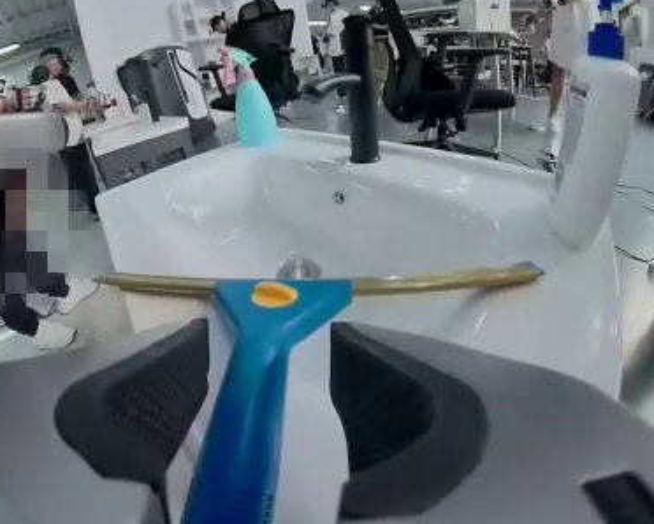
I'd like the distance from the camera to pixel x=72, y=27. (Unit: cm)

I'd say 224.4 centimeters.

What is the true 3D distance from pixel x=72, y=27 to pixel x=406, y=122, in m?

Best guess: 6.273 meters.

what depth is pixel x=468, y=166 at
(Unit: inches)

12.7 inches, roughly.

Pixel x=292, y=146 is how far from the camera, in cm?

That's 44.4 centimeters.

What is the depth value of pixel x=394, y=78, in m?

Roughly 1.055 meters from the viewpoint.

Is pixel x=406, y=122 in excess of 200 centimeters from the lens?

no

